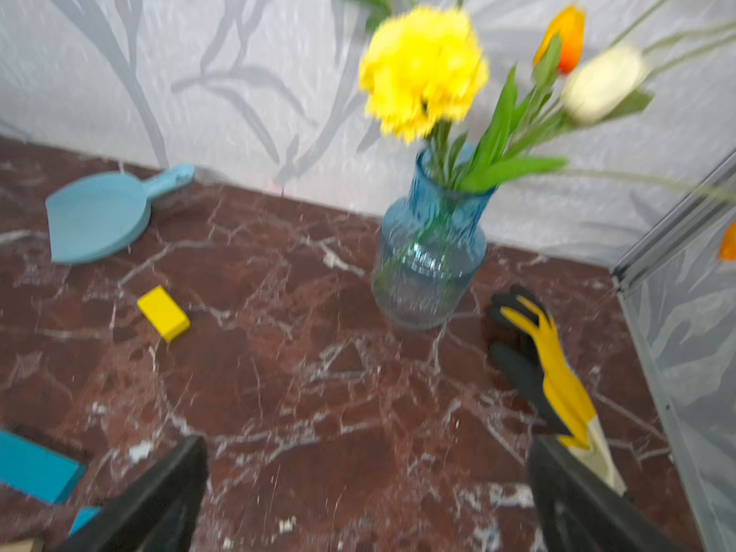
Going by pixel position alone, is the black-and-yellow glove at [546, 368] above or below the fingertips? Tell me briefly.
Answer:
The black-and-yellow glove at [546, 368] appears above the fingertips in the image.
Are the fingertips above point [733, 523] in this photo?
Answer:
Yes.
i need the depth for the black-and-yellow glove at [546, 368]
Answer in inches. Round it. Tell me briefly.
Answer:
Maybe 14 inches.
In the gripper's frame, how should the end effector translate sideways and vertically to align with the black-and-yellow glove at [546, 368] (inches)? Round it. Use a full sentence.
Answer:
Move the gripper 8 inches to the right and 7 inches down.
